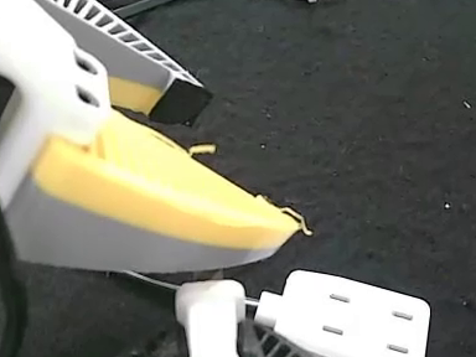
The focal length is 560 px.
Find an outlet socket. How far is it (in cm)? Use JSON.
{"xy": [351, 327], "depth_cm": 18.1}
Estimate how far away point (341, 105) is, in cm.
25.2
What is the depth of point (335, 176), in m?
0.233
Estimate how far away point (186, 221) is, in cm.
9.7
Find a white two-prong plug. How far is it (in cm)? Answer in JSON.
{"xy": [210, 317], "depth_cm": 11.6}
